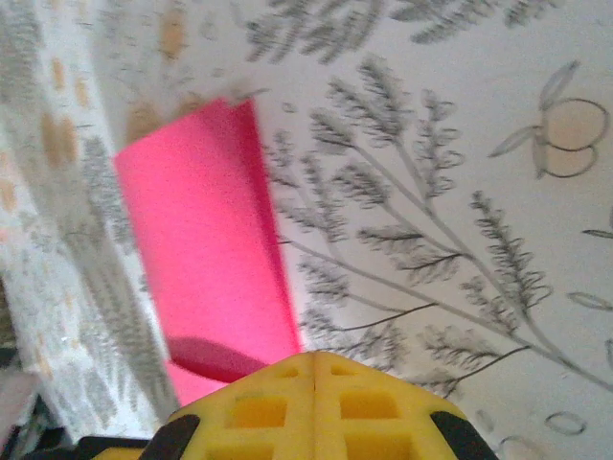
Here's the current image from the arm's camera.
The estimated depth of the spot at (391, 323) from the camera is 97 mm.
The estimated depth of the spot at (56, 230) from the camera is 294 mm.
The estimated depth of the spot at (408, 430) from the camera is 58 mm.
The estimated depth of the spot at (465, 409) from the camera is 87 mm.
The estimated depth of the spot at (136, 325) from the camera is 217 mm.
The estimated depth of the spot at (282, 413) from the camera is 71 mm.
